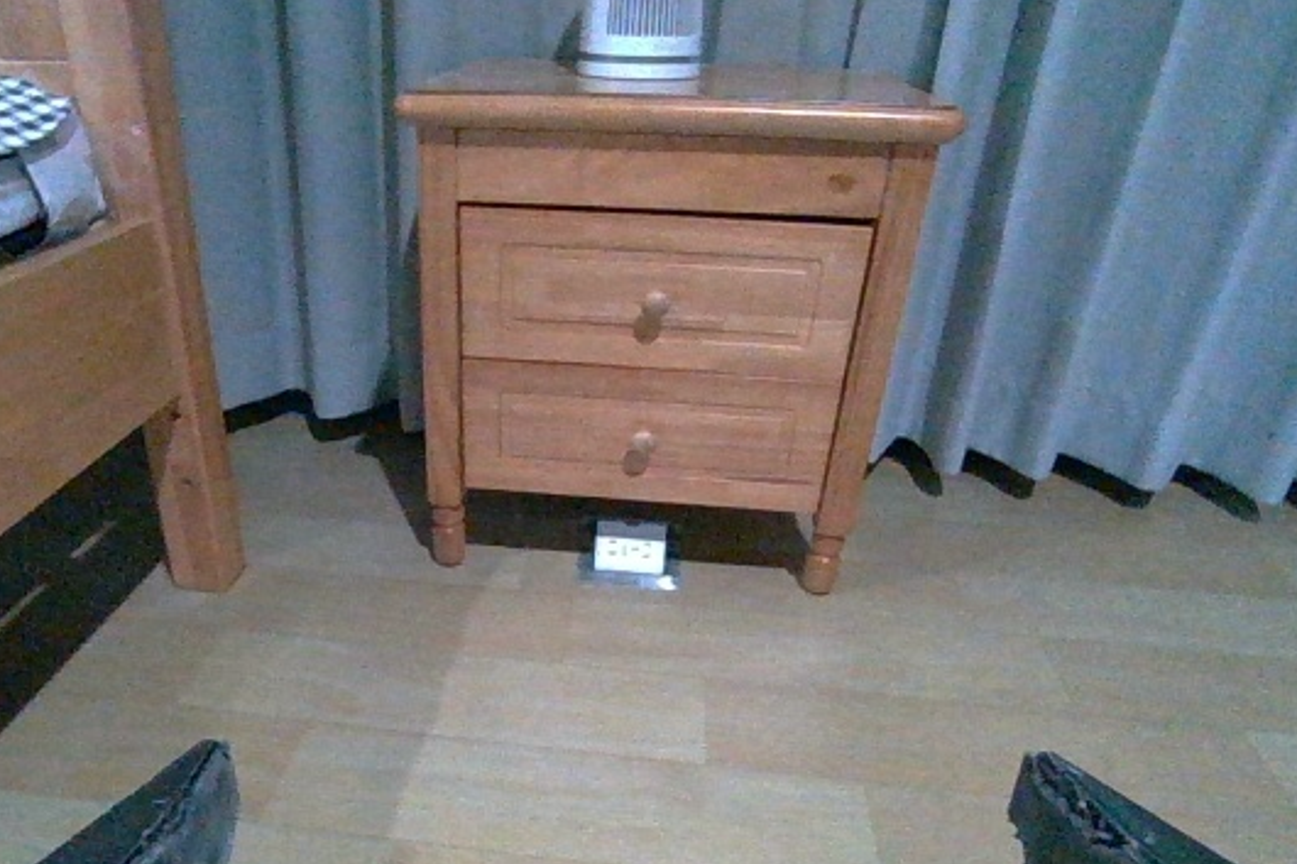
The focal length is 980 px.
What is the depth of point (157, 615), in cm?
101.7
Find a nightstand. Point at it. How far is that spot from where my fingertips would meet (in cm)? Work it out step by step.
Where the fingertips would meet: pixel (618, 785), depth: about 10.2 cm
Nightstand: pixel (666, 265), depth: about 88.0 cm
Forward = object depth - fingertip depth = 88.0 - 10.2 = 77.8 cm
Right of the fingertips: about 11.2 cm
Down from the fingertips: about -30.5 cm
Total distance = sqrt(forward^2 + right^2 + down^2) = sqrt(77.8^2 + 11.2^2 + (-30.5)^2) = 84.3 cm
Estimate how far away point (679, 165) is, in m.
0.84
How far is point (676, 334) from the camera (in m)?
0.91
